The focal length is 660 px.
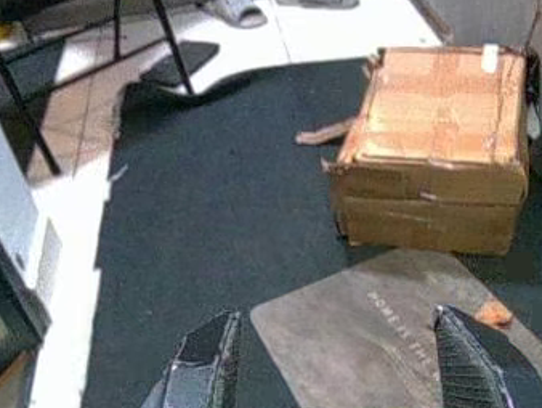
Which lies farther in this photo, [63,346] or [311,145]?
[311,145]

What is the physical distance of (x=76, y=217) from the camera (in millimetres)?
1307

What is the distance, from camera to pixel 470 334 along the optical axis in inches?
3.76

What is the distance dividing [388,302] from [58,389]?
1.779 ft

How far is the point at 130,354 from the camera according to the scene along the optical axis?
1.04 meters

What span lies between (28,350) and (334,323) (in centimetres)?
50.9

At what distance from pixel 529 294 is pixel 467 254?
0.12m

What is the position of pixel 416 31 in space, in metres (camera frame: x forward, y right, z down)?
(1.711, 0.369, -0.436)

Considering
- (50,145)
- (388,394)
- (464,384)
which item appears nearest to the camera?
(464,384)

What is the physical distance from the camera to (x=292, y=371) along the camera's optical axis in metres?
0.98

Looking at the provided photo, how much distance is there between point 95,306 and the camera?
1.12 meters

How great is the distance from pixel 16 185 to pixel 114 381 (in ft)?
1.22

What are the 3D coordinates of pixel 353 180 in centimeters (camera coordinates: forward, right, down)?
(106.7, 13.3, -3.6)

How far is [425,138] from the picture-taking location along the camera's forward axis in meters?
1.05

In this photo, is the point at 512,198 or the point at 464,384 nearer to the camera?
the point at 464,384

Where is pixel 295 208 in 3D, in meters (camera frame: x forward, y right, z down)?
(1.259, 0.048, 0.009)

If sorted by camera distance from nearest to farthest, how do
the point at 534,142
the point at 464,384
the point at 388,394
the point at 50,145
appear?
the point at 464,384 → the point at 388,394 → the point at 534,142 → the point at 50,145

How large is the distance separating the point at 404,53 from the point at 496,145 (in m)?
0.30

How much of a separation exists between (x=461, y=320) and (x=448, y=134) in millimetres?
992

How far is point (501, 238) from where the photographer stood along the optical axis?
1055mm

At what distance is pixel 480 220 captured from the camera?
3.424ft

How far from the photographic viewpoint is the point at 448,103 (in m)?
1.11

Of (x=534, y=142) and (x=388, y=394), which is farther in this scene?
(x=534, y=142)
